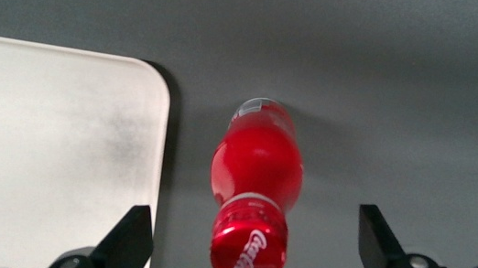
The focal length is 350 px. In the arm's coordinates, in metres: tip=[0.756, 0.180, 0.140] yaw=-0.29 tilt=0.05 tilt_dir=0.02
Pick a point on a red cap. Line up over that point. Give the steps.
Red cap: pixel (247, 253)
Going straight down, the gripper lands at: (251, 212)
Error right in the picture ≈ 0.000 m
Error up in the picture ≈ -0.002 m
Picture right, in the arm's axes = (cos(yaw), sin(yaw)) = (cos(-0.29), sin(-0.29)) = (0.958, -0.286)
Picture up, in the arm's axes = (-sin(yaw), cos(yaw)) = (0.286, 0.958)
Move = error right * picture right + error up * picture up = 0.000 * (0.958, -0.286) + (-0.002) * (0.286, 0.958) = (-0.001, -0.002) m
Goal = tip + move = (0.756, 0.180) + (-0.001, -0.002) = (0.755, 0.178) m
Distance to move = sqrt((-0.001)^2 + (-0.002)^2) = 0.002 m
Already lined up (within 0.02 m)? 0.002 < 0.02, so yes
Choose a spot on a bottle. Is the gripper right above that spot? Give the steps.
Bottle: pixel (255, 167)
Going straight down, the gripper lands at: (251, 212)
Error right in the picture ≈ 0.002 m
Error up in the picture ≈ 0.013 m
Picture right, in the arm's axes = (cos(yaw), sin(yaw)) = (cos(-0.29), sin(-0.29)) = (0.958, -0.286)
Picture up, in the arm's axes = (-sin(yaw), cos(yaw)) = (0.286, 0.958)
Move = error right * picture right + error up * picture up = 0.002 * (0.958, -0.286) + 0.013 * (0.286, 0.958) = (0.006, 0.012) m
Goal = tip + move = (0.756, 0.180) + (0.006, 0.012) = (0.762, 0.192) m
Distance to move = sqrt(0.006^2 + 0.012^2) = 0.013 m
Lined up (within 0.02 m)? 0.013 < 0.02, so yes
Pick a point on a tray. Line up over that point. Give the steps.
Tray: pixel (59, 144)
Going straight down, the gripper lands at: (251, 212)
Error right in the picture ≈ -0.164 m
Error up in the picture ≈ -0.004 m
Picture right, in the arm's axes = (cos(yaw), sin(yaw)) = (cos(-0.29), sin(-0.29)) = (0.958, -0.286)
Picture up, in the arm's axes = (-sin(yaw), cos(yaw)) = (0.286, 0.958)
Move = error right * picture right + error up * picture up = -0.164 * (0.958, -0.286) + (-0.004) * (0.286, 0.958) = (-0.158, 0.043) m
Goal = tip + move = (0.756, 0.180) + (-0.158, 0.043) = (0.598, 0.223) m
Distance to move = sqrt((-0.158)^2 + 0.043^2) = 0.164 m
Already lined up (within 0.02 m)? 0.164 >= 0.02, so no
